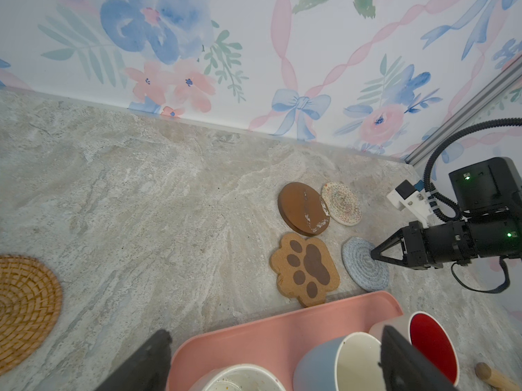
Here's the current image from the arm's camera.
When the tan rattan round coaster at [3, 294] is the comparison point, does the paw-print coaster at [303, 265] sit farther from the camera or closer to it?
A: farther
B: closer
Answer:
A
Tell me whether the brown round coaster at [303, 209] has to head closer to the camera or farther from the camera to reach the tan rattan round coaster at [3, 294].
A: closer
B: farther
Answer:
A
gripper right or left of the brown round coaster at [303, 209]?
A: left
B: right
Answer:
A
To get the tan rattan round coaster at [3, 294] onto the brown round coaster at [303, 209], is the required image direction down or up?
A: up
B: down
Answer:
A
